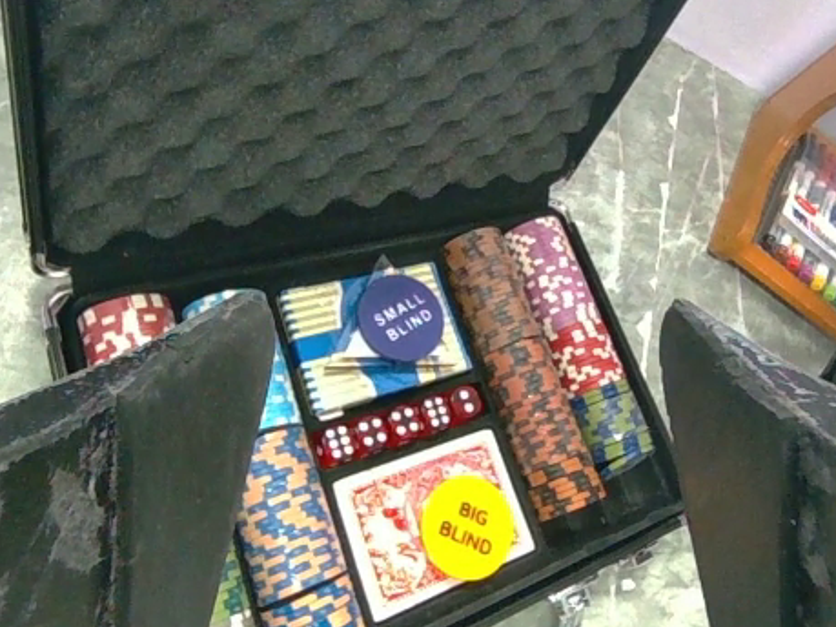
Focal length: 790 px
the red-backed card deck at pixel (383,494) lateral offset from the fingertips: 0.049 m to the left
end effector tip to the yellow disc distance: 0.268 m
jaw tips to the red-backed card deck at pixel (383,494) forward along the approach axis: 0.055 m
